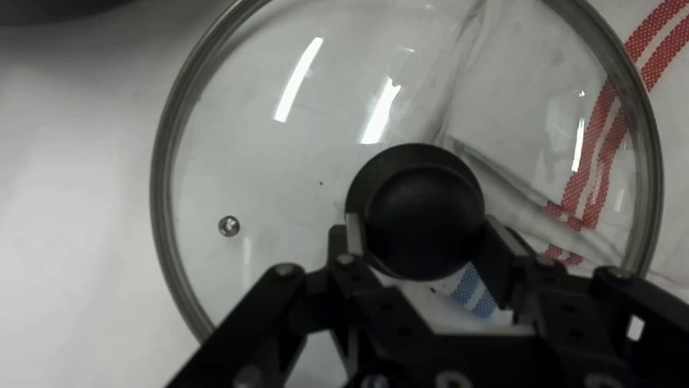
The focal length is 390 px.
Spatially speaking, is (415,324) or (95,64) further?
(95,64)

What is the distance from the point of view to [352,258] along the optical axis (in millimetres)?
126

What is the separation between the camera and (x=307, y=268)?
0.727 ft

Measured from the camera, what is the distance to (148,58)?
211 millimetres

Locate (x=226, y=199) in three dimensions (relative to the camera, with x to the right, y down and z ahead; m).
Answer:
(-0.065, 0.002, 0.217)

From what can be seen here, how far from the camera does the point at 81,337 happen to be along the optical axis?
21.5cm

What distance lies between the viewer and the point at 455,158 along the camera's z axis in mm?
168

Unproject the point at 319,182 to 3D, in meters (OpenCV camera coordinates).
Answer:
(-0.014, -0.007, 0.220)

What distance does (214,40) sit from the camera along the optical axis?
0.207m

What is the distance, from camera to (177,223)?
21.6 cm

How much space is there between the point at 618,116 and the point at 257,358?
0.195 m

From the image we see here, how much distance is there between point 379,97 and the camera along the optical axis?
220 millimetres

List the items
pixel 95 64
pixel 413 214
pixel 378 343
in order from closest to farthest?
pixel 378 343 < pixel 413 214 < pixel 95 64

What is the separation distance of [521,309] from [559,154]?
0.089 metres

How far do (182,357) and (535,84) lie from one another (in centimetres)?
23.2

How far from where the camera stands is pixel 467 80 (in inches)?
7.08

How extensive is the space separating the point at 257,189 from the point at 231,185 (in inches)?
0.55

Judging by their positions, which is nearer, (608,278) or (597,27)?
(608,278)

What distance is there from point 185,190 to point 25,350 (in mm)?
121

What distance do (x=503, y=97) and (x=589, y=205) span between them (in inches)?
2.62

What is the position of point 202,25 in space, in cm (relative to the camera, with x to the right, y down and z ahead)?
(-7.7, -9.2, 21.3)

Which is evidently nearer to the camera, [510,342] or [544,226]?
[510,342]

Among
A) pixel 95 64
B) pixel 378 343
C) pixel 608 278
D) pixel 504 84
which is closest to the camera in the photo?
pixel 378 343
